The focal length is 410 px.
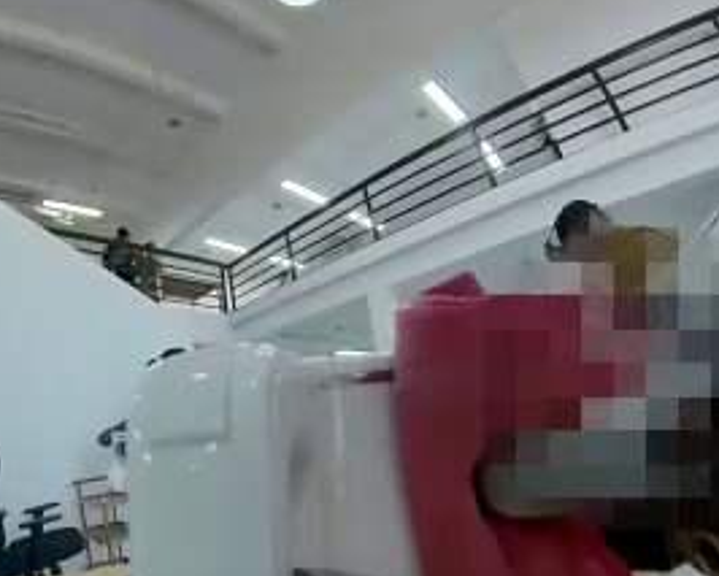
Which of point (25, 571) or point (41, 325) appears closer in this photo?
point (25, 571)

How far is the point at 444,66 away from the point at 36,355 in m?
5.394

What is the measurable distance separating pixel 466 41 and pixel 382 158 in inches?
93.24

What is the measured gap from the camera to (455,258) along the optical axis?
12.967 ft

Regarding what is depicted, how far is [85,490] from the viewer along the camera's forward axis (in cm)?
204.8

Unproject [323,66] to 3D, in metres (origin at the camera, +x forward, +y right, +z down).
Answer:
(5.287, -0.332, -2.900)

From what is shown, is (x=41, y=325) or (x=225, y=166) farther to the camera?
(x=225, y=166)

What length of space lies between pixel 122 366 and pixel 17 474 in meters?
1.163

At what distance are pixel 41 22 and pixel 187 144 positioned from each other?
2912 mm

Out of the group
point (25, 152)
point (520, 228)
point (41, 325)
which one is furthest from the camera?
point (25, 152)

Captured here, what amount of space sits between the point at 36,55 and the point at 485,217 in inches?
209.86

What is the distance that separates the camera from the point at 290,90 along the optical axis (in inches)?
217.85

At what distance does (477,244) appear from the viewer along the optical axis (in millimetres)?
3844

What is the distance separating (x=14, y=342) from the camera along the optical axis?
6.508 feet

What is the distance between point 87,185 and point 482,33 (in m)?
6.237

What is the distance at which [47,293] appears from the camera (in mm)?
2306

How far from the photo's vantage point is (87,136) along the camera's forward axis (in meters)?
5.087

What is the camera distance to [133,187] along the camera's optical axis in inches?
256.63

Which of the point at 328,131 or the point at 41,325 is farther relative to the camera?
the point at 328,131

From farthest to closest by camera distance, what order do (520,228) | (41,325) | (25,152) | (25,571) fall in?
(25,152)
(520,228)
(41,325)
(25,571)

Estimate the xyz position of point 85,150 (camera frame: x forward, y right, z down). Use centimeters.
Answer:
(536.0, -401.1, -235.9)

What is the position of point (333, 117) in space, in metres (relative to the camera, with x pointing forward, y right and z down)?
(5.490, -0.254, -2.255)

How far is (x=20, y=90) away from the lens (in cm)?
405.9
